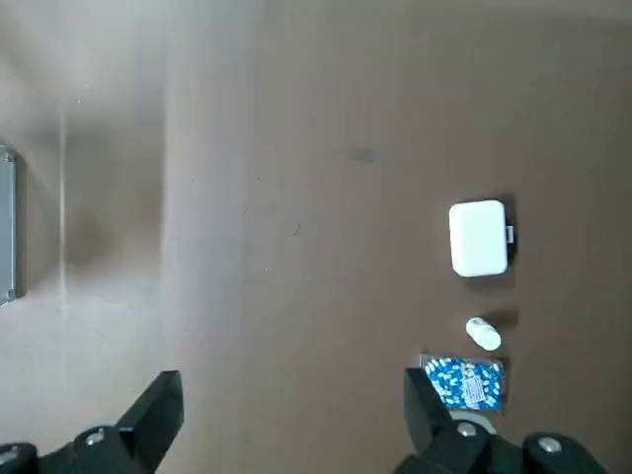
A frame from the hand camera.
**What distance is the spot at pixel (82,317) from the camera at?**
62.2 centimetres.

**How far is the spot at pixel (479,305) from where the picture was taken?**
59.5 centimetres.

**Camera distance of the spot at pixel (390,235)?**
58.7 centimetres.

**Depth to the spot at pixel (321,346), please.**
61.2 centimetres.

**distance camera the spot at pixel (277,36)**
56.0 centimetres.

